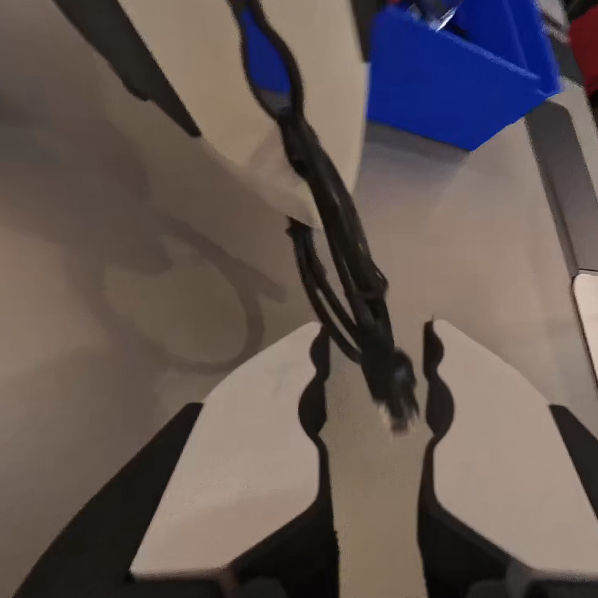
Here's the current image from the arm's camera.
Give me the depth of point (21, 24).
32.2cm.

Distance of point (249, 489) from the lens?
7.2cm.

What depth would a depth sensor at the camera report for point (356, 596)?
24.5cm.

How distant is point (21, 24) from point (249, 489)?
34.8cm.

